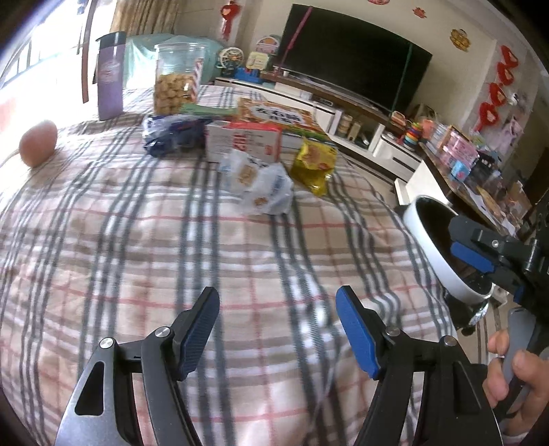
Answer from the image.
How far does the point at column 401, row 132 lie from the point of view of this shot? (in millimetres)
1308
How far does the point at column 361, row 399 lie from the point of view of this shot? (in millimetres)
110
How far does the point at column 374, row 76 lie from the point of view of this shot? (in millimetres)
1183
How far does the point at column 372, row 79 lie from the point of view of this shot? (in millimetres)
1207
How far does the point at column 396, row 80 lie from the point of view of this shot? (in millimetres)
1113
How far does the point at column 280, row 296 lie from the point of view of this shot? (in millimetres)
151
How far from the point at column 396, row 80 is the point at column 293, row 253? (in millimetres)
1785
Please tell me the depth of the point at column 293, row 253 as seen from the camera. (in millimetres)
185
